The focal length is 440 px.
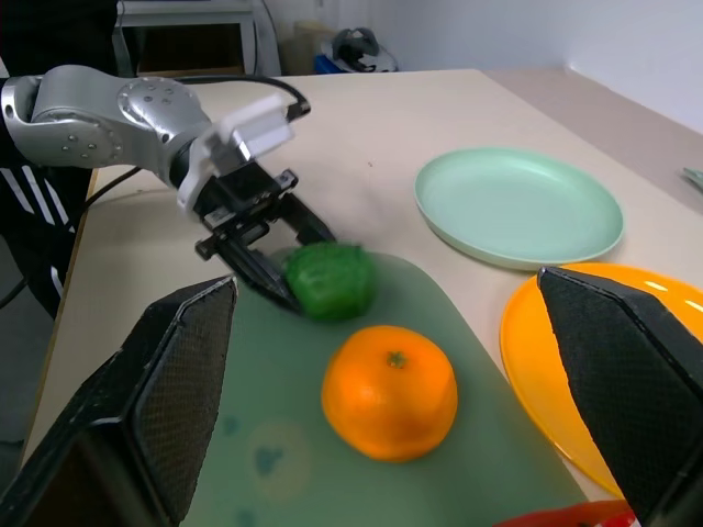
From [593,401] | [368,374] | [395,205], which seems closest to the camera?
[593,401]

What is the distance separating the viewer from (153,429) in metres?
0.061

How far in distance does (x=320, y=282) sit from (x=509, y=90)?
615mm

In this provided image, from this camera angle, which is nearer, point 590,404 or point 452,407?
point 590,404

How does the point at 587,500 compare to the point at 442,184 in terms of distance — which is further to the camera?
the point at 442,184

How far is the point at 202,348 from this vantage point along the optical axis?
7.9 cm

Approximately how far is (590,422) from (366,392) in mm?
150

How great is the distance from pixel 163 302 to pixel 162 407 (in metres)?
0.020

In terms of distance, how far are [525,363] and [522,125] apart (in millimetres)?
440

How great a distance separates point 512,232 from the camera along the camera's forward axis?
15.89 inches

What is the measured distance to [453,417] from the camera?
0.243 metres

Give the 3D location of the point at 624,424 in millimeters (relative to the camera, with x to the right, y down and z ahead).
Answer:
(46, 27, 71)

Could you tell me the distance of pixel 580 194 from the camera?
0.455 meters

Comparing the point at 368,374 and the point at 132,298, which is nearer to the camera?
the point at 368,374

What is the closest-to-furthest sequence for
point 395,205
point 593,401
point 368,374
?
1. point 593,401
2. point 368,374
3. point 395,205

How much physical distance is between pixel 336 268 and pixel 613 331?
8.52 inches

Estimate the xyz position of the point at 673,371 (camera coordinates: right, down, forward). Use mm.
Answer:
(47, 16, 62)

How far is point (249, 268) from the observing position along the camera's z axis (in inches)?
11.35

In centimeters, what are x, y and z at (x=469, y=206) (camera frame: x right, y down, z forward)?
(12.5, -5.6, 43.7)

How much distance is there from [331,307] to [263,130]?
118 mm

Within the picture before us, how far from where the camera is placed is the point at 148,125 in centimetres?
28.7

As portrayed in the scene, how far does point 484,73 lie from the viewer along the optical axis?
0.772 metres

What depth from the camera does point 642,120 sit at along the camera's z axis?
640 mm
